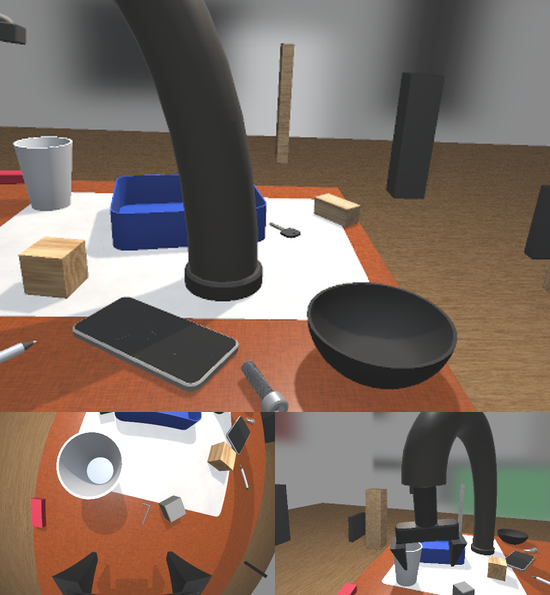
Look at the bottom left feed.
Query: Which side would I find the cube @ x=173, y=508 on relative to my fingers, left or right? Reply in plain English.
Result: To center on the cube @ x=173, y=508, the arm must translate right.
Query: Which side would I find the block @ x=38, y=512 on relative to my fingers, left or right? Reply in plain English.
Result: To center on the block @ x=38, y=512, the arm must translate left.
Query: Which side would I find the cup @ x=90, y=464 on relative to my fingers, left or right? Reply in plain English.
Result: To center on the cup @ x=90, y=464, the arm must translate left.
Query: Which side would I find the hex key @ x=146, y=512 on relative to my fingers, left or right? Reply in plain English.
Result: To center on the hex key @ x=146, y=512, the arm must translate right.
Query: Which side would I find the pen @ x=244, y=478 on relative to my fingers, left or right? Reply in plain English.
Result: To center on the pen @ x=244, y=478, the arm must translate right.
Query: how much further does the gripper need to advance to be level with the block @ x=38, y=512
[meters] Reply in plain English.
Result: Along the tool axis, the block @ x=38, y=512 sits beyond the tool tip by 0.073 meters.
